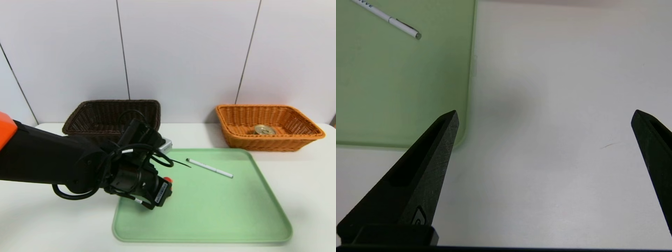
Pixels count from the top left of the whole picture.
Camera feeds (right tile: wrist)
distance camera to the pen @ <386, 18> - 34.7 cm
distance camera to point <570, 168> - 31.3 cm
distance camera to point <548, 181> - 31.3 cm
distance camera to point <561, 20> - 33.7 cm
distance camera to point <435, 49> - 34.1 cm
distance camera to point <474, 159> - 32.3 cm
